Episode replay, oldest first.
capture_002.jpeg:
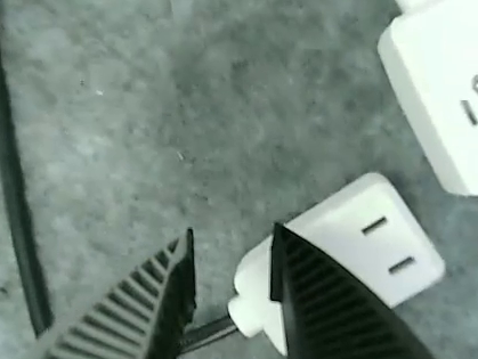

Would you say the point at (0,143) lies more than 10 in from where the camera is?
No.
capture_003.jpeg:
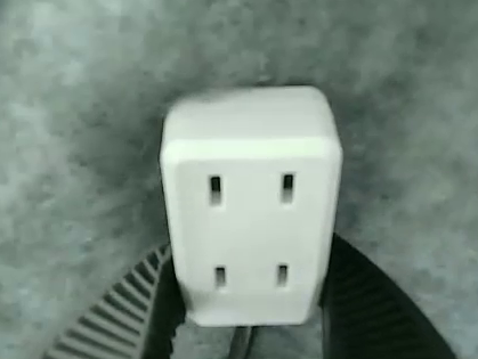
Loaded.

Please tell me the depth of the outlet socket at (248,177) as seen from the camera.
3.4 in.
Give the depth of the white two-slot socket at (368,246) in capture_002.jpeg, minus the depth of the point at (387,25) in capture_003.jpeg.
1.4 in.
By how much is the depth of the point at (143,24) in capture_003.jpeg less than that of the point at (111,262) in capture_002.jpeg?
2.3 in.
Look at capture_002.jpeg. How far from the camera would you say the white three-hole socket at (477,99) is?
4.9 in.
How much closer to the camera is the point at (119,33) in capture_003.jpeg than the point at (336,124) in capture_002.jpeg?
2.0 in.
